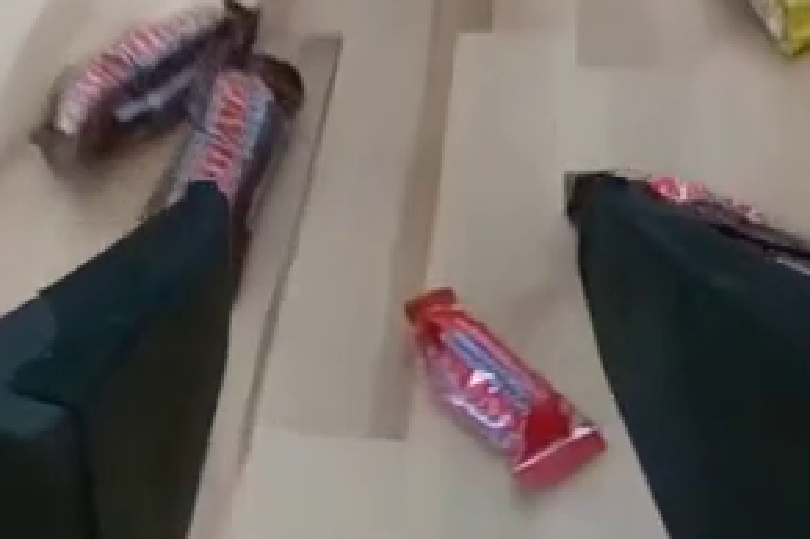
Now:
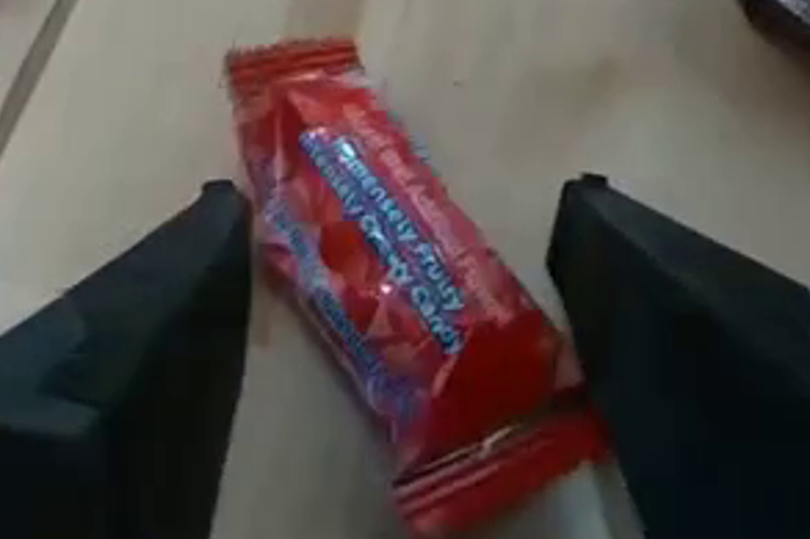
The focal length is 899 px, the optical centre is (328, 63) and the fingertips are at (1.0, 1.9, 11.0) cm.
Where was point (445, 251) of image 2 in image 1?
[515, 372]
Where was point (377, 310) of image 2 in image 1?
[490, 402]
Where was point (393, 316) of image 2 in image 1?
[498, 403]
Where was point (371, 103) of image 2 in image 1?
[467, 315]
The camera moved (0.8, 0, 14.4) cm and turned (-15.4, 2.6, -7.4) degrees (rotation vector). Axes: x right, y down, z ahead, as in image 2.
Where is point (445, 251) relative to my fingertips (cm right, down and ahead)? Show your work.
Same point in image 1: (515, 372)
Lens distortion: small
Corrected for the turn = (515, 372) rotated by (15.4, -2.6, 7.4) degrees = (440, 136)
Disparity in y = 136 − 251 = -115 px
Pixels from centre = 136 − 63 = 73 px
Depth = (focal length × move down − pixels from centre × move ahead) / disparity = (899 × 0 − 73 × 14.4) / (-115) = (0 − 1051.2) / (-115) = -1051.2 / (-115) = 9.1 cm
Right of the camera = (x − centre x) × depth / focal length = (445 − 328) × 9.1 / 899 = 1.2 cm
Down from the camera = (y − centre y) × depth / focal length = (251 − 63) × 9.1 / 899 = 1.9 cm
From the fingertips = (right, down, depth) − fingertips = (1.2, 1.9, 9.1) − (1.0, 1.9, 11.0) = (0.2, 0.0, -1.9) cm
Is that point where the fingertips would close? yes
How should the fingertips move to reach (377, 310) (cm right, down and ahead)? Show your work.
Same point in image 1: (490, 402)
Lens distortion: small
Corrected for the turn = (490, 402) rotated by (15.4, -2.6, 7.4) degrees = (412, 159)
Disparity in y = 159 − 310 = -151 px
Pixels from centre = 159 − 63 = 96 px
Depth = (focal length × move down − pixels from centre × move ahead) / disparity = (899 × 0 − 96 × 14.4) / (-151) = (0 − 1382.4) / (-151) = -1382.4 / (-151) = 9.2 cm
Right of the camera = (x − centre x) × depth / focal length = (377 − 328) × 9.2 / 899 = 0.5 cm
Down from the camera = (y − centre y) × depth / focal length = (310 − 63) × 9.2 / 899 = 2.5 cm
From the fingertips = (right, down, depth) − fingertips = (0.5, 2.5, 9.2) − (1.0, 1.9, 11.0) = (-0.5, 0.6, -1.8) cm
Is that point where the fingertips would close? yes
